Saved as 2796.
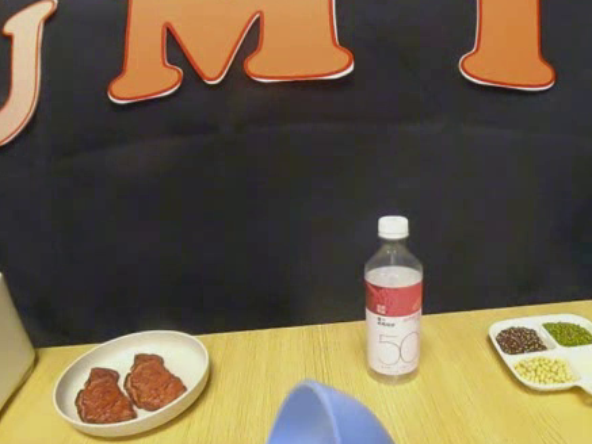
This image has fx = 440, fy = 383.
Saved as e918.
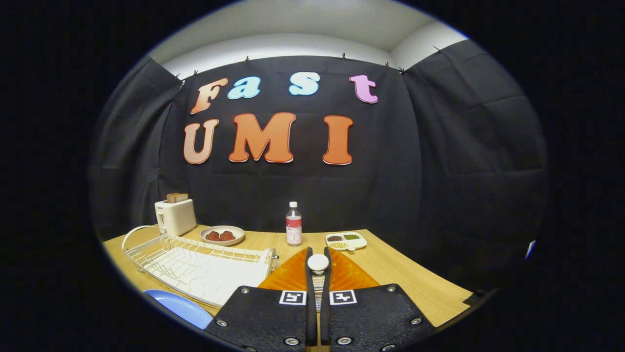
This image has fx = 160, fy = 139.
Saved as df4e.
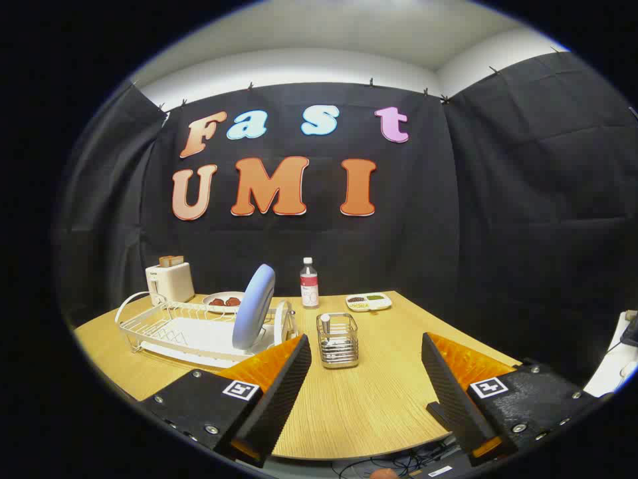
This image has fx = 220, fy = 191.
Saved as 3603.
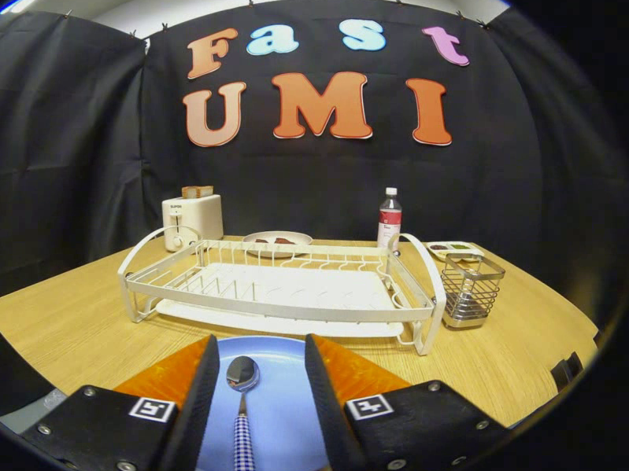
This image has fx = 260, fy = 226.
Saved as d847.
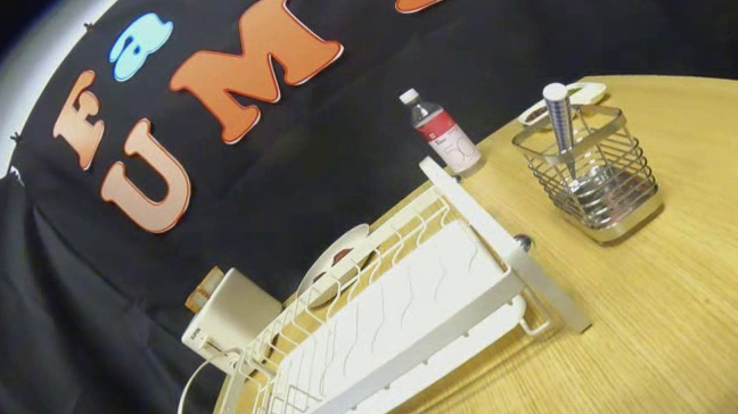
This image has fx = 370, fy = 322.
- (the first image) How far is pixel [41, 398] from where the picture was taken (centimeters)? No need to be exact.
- roughly 47 cm
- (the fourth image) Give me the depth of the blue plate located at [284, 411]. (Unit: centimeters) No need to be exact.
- roughly 17 cm
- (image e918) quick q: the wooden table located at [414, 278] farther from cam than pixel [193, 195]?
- no
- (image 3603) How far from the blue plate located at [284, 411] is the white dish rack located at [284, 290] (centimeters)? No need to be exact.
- roughly 28 cm
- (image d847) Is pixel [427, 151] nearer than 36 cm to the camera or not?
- no
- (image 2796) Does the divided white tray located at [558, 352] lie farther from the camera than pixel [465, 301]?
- no
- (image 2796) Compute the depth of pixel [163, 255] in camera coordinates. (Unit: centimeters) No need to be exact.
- roughly 65 cm
